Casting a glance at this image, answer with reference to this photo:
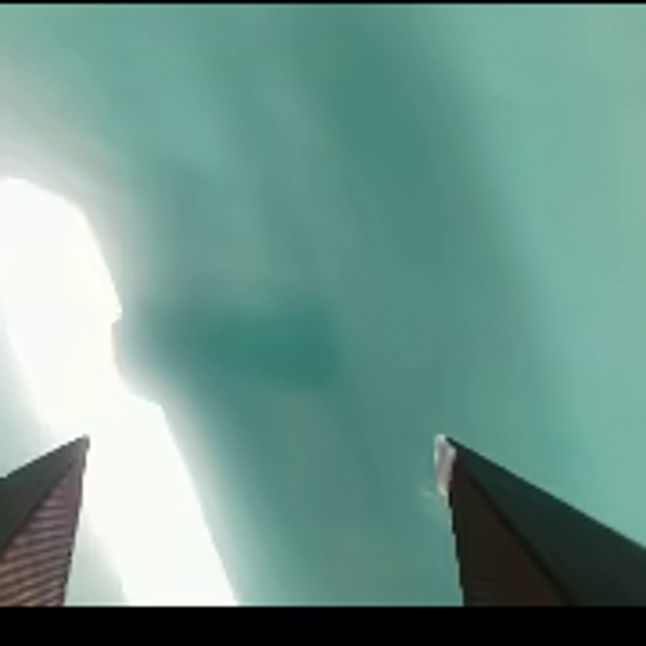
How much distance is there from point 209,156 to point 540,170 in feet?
0.362

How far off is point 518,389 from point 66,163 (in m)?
0.171

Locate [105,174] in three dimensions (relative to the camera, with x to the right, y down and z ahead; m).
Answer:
(-0.070, -0.048, 0.275)

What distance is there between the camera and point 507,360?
303 mm

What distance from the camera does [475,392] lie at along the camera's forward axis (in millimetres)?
304

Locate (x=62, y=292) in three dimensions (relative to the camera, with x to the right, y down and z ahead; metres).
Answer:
(-0.086, -0.010, 0.280)

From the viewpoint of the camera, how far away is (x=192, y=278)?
284mm

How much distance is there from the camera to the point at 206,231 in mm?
281

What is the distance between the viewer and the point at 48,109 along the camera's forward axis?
10.57 inches

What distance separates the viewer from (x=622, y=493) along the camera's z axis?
31.5 cm

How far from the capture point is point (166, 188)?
0.910ft

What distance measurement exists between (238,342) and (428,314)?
0.066 metres

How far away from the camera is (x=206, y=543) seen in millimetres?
301

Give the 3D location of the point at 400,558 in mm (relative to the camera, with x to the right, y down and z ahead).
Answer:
(27, 84, 310)

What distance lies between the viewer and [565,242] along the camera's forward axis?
0.299m

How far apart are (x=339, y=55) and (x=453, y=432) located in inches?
5.27

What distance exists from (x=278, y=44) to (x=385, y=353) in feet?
0.355

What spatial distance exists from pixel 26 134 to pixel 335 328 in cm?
11.9
